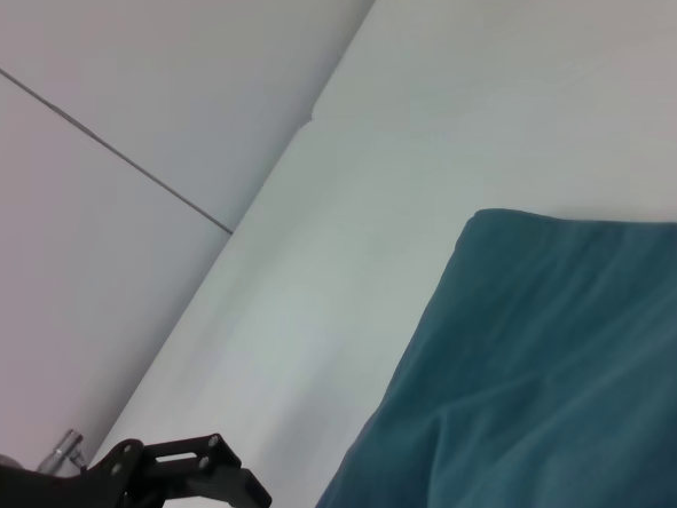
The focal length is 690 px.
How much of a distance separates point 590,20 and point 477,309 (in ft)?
0.765

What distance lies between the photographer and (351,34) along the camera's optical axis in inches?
34.61

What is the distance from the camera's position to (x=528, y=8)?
0.562 m

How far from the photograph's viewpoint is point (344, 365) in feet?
1.575

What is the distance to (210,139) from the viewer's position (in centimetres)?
79.9

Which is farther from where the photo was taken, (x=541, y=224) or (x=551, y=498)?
(x=541, y=224)

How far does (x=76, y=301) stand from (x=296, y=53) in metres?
0.384

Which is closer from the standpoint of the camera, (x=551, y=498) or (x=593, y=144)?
(x=551, y=498)

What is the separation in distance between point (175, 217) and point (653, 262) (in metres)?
0.571

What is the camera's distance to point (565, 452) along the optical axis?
298 millimetres

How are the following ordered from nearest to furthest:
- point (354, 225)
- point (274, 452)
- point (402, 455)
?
point (402, 455)
point (274, 452)
point (354, 225)

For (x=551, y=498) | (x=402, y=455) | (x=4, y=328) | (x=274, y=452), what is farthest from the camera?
(x=4, y=328)

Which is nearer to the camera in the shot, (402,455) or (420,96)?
(402,455)

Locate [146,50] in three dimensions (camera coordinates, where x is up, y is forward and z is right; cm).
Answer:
(21.8, 75.3, -20.6)

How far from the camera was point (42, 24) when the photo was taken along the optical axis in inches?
27.55

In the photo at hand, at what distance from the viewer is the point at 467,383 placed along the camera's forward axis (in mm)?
366

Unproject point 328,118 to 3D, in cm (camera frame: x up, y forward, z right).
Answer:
(15.0, 77.1, -1.1)

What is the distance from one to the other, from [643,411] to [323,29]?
2.247 ft

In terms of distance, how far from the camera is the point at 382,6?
0.838 metres

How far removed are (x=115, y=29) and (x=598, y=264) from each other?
58.2cm

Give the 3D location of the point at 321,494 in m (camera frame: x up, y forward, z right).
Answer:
(-0.147, 0.423, -0.010)

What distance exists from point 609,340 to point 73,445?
0.617 metres

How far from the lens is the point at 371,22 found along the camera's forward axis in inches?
32.90
